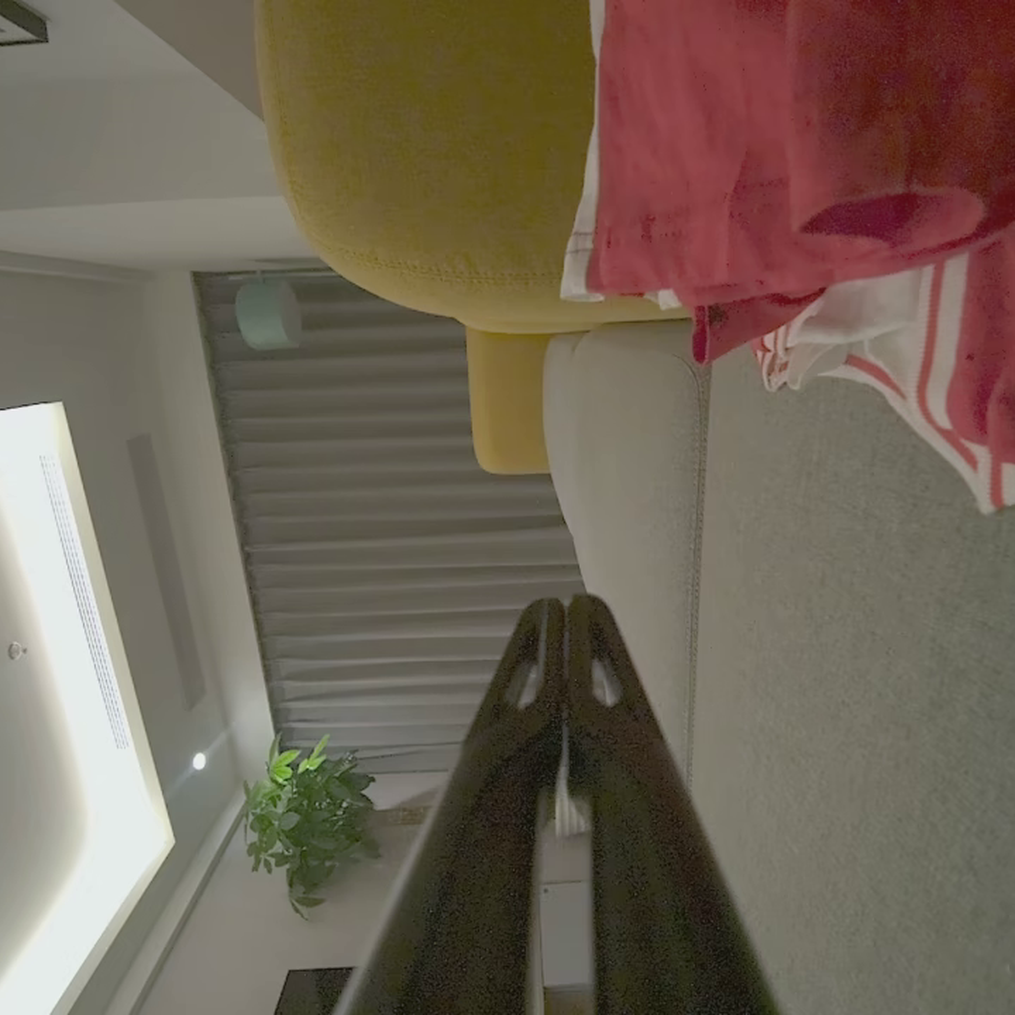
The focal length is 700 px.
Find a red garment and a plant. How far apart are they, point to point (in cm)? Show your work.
Red garment: at (856, 138), depth ≈ 9.8 cm
Plant: at (310, 808), depth ≈ 350.3 cm
Gap in the image plane ≈ 184.4 cm
Depth gap = 350.3 - 9.8 = 340.5 cm
Total distance = √(gap in the image plane² + depth gap²) = √(184.4² + 340.5²) = 387.2 cm
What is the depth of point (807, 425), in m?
0.256
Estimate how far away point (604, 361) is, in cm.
106.9
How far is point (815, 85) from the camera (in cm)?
10.1
